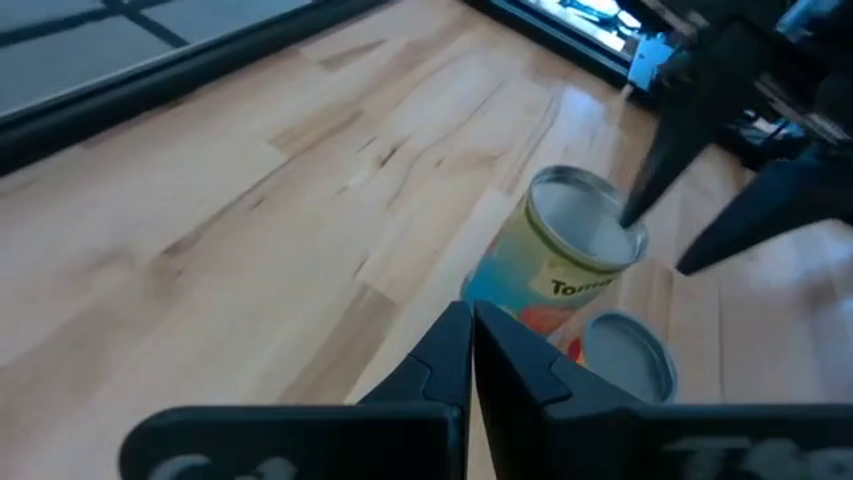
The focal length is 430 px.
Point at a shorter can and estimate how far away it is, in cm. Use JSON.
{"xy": [624, 360], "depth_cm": 26.2}
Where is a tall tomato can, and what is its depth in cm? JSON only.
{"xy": [567, 260], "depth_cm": 20.4}
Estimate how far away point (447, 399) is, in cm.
6.0
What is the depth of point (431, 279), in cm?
28.8
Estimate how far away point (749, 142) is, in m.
0.554
